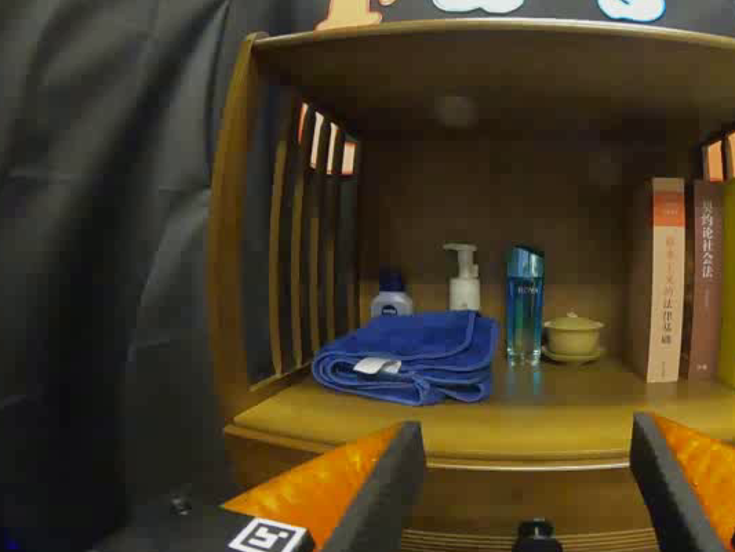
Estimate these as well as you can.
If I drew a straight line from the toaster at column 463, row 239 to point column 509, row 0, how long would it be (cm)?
Not visible

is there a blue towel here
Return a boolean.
True

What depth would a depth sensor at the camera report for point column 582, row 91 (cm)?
41.4 cm

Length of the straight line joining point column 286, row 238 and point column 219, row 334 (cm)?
16.3 cm

